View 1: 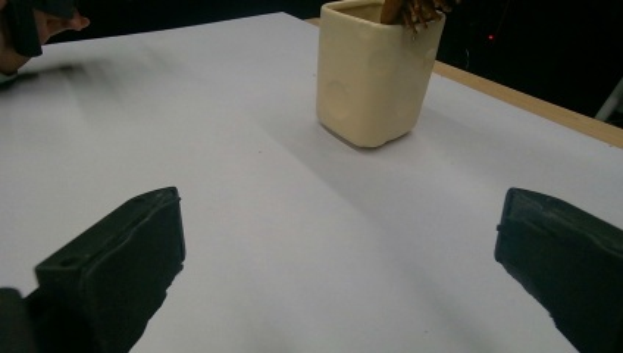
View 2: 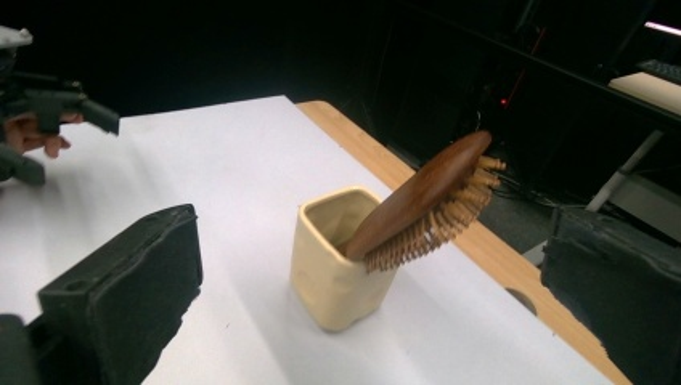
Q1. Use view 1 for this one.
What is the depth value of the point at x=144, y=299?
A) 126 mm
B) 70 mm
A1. B

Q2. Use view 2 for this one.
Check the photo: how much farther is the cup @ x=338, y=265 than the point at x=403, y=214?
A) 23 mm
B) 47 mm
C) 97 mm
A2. B

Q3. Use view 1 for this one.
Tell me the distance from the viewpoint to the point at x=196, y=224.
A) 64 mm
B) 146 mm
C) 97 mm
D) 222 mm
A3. D

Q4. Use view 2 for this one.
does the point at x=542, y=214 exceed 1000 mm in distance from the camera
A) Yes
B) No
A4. A

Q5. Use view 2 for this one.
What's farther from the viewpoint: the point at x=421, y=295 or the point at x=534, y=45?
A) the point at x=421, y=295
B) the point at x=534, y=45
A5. B

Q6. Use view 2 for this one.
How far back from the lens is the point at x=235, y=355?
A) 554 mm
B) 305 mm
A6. B

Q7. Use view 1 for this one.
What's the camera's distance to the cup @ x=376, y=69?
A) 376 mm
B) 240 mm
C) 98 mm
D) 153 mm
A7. B

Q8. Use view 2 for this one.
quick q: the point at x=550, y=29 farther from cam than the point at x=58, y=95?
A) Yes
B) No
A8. A

